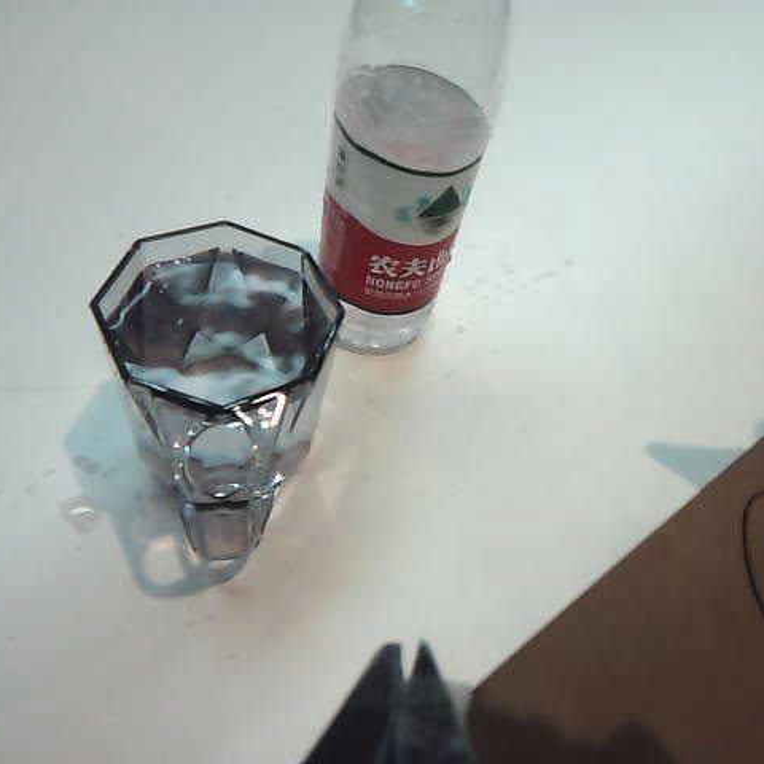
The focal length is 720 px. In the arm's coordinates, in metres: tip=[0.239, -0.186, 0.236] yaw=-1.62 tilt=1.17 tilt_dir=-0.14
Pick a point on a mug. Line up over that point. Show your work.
Mug: at (217, 374)
Going straight down, the gripper lands: below the image
Gap right in the image: about -0.058 m
Gap up in the image: about 0.124 m
Image right, in the arm's axes = (cos(yaw), sin(yaw)) = (cos(-1.62), sin(-1.62)) = (-0.049, -0.999)
Image up, in the arm's axes = (-sin(yaw), cos(yaw)) = (0.999, -0.049)
Move = gap right * image right + gap up * image up = -0.058 * (-0.049, -0.999) + 0.124 * (0.999, -0.049) = (0.127, 0.052) m
Goal = tip + move = (0.239, -0.186) + (0.127, 0.052) = (0.366, -0.134) m
Distance to move = sqrt(0.127^2 + 0.052^2) = 0.137 m
Already lined up (within 0.02 m)? 0.137 >= 0.02, so no
